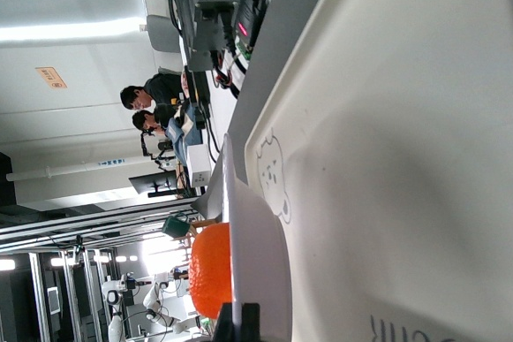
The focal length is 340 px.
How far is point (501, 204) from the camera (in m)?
0.112
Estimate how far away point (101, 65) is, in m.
3.311
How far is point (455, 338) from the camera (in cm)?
14.2
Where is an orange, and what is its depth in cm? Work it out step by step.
Pixel: (209, 265)
Endpoints: (209, 225), (209, 317)
Size in pixels = 317 − 225 = 92 px
True size ≈ 5.9 cm
Depth = focal length × true size / size in pixels = 340 × 5.9 / 92 = 21.8 cm
